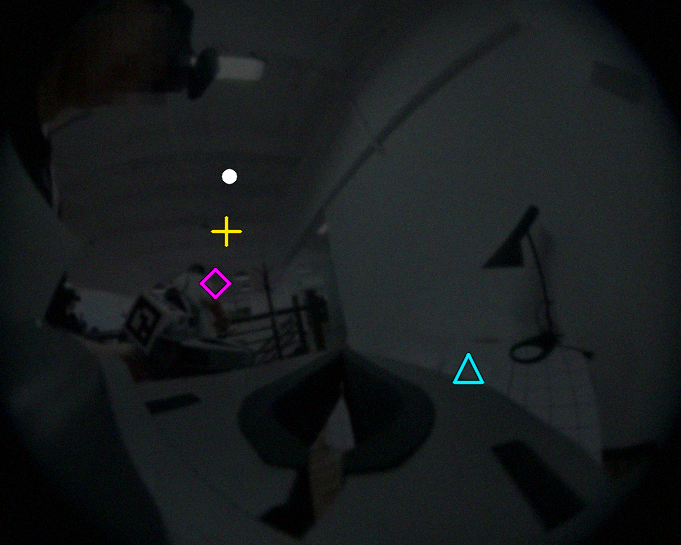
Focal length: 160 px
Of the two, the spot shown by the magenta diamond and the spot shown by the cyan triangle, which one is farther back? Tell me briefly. The spot shown by the magenta diamond is the more distant one.
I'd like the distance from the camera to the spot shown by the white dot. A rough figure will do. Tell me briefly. It's roughly 2.48 meters from the lens.
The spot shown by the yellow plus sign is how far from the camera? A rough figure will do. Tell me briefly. 4.06 meters from the camera.
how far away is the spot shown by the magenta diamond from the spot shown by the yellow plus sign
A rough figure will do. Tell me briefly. Best guess: 2.09 meters.
